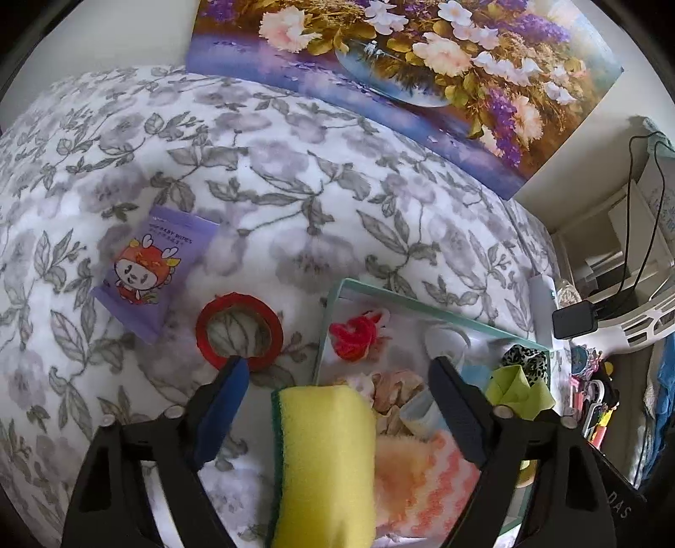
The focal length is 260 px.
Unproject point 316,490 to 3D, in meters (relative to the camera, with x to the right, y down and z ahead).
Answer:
(-0.010, 0.095, 0.095)

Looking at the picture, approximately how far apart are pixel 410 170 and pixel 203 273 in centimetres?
26.2

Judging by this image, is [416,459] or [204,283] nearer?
[416,459]

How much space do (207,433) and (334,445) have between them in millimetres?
62

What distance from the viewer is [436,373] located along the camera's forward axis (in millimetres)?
101

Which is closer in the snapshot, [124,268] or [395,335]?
[124,268]

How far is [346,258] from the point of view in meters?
0.220

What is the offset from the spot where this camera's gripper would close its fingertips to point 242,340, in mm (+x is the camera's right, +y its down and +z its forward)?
(-65, 0, 39)

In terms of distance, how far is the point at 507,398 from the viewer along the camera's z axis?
185mm

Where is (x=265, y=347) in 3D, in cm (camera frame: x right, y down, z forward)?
(-4.9, 4.0, 17.3)

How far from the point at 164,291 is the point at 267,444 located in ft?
0.402

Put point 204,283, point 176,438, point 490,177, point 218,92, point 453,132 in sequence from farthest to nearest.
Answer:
point 490,177 > point 453,132 > point 218,92 > point 204,283 > point 176,438

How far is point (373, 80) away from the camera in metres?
0.265

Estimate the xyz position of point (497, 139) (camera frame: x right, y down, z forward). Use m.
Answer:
(0.248, -0.232, 0.293)

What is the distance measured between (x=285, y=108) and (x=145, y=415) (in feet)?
1.160

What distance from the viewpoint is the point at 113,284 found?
11.9 centimetres

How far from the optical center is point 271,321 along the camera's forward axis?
16.5 centimetres

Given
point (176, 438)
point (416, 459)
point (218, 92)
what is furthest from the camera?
point (218, 92)

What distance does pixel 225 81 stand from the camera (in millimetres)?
257

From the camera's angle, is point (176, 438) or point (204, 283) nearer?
point (176, 438)

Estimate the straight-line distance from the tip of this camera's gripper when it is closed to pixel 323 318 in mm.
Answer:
63

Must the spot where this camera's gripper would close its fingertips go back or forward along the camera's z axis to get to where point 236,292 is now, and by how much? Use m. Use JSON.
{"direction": "forward", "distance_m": 0.048}

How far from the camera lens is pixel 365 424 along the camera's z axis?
0.397ft

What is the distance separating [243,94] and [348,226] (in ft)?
0.810

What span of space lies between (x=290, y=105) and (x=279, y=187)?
0.157 m

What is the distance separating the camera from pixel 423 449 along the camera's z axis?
124 mm

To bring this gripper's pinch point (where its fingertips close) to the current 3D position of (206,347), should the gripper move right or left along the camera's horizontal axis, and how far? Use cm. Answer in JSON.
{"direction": "left", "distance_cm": 8.0}
